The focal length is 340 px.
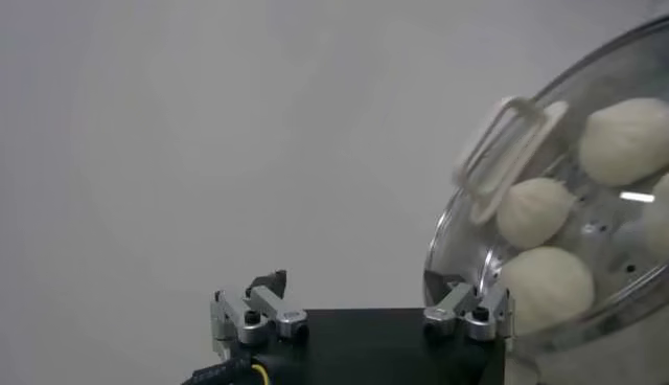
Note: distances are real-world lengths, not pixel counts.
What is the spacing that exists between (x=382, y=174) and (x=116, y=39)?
498 mm

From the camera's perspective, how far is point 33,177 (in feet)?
1.78

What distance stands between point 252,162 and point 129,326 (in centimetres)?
33.9

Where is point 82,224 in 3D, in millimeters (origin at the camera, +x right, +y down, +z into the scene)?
(-417, 47, 554)

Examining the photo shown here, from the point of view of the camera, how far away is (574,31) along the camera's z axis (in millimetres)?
684

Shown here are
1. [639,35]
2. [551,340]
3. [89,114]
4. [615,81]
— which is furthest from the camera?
[89,114]

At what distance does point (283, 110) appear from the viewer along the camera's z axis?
602mm

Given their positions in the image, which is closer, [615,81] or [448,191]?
[615,81]

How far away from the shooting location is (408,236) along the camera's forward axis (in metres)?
0.63

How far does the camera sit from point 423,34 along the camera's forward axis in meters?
0.64

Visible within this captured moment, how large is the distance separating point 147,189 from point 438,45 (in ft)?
1.90

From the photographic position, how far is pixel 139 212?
22.35 inches

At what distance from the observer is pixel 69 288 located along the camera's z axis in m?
0.55

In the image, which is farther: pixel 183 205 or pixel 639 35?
pixel 183 205

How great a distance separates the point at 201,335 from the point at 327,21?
588 mm

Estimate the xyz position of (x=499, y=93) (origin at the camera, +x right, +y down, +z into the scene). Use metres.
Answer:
(0.310, -0.196, 0.656)

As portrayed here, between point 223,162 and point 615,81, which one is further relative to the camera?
point 223,162

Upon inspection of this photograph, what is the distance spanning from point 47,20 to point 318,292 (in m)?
0.62

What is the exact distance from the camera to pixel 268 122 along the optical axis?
598 mm

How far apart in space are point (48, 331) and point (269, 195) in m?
0.41

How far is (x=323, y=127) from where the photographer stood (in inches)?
24.08

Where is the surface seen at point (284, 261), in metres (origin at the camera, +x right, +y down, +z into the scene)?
(-0.092, 0.113, 0.598)

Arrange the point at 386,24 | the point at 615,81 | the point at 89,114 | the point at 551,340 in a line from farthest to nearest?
the point at 386,24 → the point at 89,114 → the point at 615,81 → the point at 551,340
